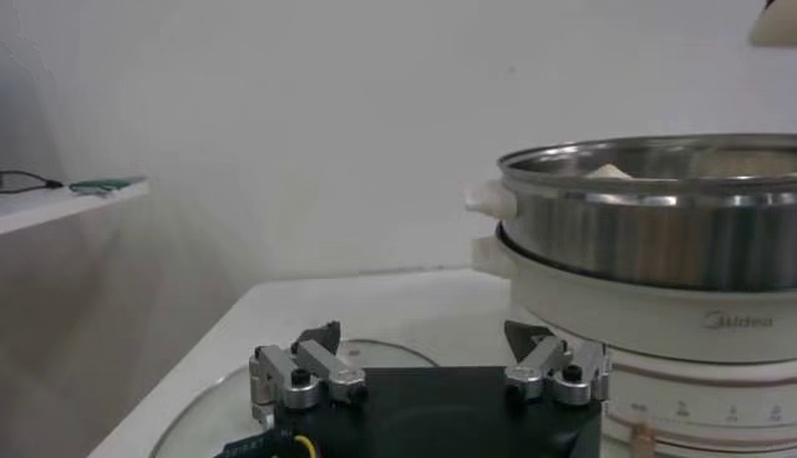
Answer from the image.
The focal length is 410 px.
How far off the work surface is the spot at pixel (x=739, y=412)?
Around 2.6 in.
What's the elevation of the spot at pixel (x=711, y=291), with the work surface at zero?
Around 6.1 in.
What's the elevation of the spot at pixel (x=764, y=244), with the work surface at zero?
Around 7.3 in.
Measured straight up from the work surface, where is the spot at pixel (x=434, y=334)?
Around 0.0 in.
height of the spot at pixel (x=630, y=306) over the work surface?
Around 5.3 in.
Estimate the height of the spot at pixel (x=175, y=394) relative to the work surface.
Around 0.0 in.
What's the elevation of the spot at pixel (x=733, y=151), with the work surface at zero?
Around 8.4 in.
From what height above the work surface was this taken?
Around 10.9 in.
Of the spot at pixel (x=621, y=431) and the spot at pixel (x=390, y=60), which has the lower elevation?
The spot at pixel (x=621, y=431).
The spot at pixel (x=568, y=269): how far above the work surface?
Around 6.0 in.
